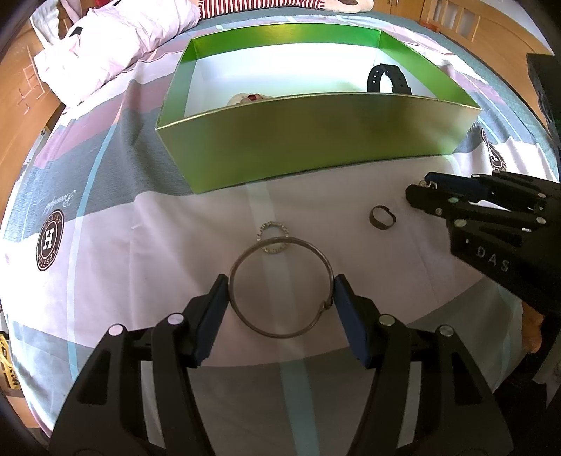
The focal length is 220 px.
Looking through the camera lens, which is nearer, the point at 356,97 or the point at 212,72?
the point at 356,97

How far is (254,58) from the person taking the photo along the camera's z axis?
22.6 centimetres

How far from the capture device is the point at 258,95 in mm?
160

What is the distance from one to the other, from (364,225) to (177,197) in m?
0.146

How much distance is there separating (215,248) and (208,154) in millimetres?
63

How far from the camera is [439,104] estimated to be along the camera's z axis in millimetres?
113

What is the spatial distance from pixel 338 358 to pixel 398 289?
0.061m

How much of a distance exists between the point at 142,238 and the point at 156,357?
120mm

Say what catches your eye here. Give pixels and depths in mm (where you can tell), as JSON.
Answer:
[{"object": "thin metal bangle", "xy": [242, 260]}, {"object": "sparkly little hoop", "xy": [274, 242]}, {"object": "small dark ring", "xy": [381, 218]}, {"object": "green box", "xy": [316, 147], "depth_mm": 143}]

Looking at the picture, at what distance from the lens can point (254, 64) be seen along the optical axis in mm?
234

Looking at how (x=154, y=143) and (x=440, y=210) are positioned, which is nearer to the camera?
(x=440, y=210)

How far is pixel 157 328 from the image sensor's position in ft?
0.219

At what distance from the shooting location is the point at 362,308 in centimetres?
8.1

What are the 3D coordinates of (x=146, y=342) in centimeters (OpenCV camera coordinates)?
(-5.3, 4.7, 6.4)

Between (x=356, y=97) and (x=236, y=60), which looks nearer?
(x=356, y=97)

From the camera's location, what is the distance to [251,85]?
228 mm

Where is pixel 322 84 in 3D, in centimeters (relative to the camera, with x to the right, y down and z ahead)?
(5.3, -17.4, 22.7)

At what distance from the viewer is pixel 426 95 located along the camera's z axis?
0.603ft
